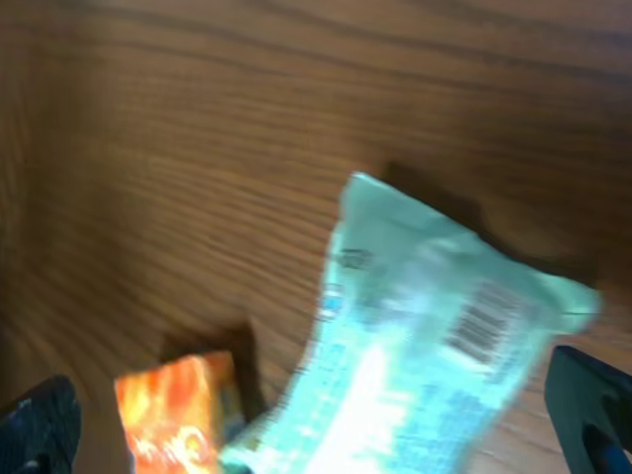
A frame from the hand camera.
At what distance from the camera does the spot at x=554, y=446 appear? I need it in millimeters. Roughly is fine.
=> Approximately 146 millimetres
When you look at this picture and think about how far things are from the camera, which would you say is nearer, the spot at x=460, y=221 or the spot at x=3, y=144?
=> The spot at x=460, y=221
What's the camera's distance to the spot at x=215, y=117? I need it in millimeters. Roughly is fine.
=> Approximately 228 millimetres
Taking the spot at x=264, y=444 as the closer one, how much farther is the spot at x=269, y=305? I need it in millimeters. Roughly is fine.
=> Approximately 48 millimetres
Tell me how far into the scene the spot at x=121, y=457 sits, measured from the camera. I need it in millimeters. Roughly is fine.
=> Approximately 232 millimetres
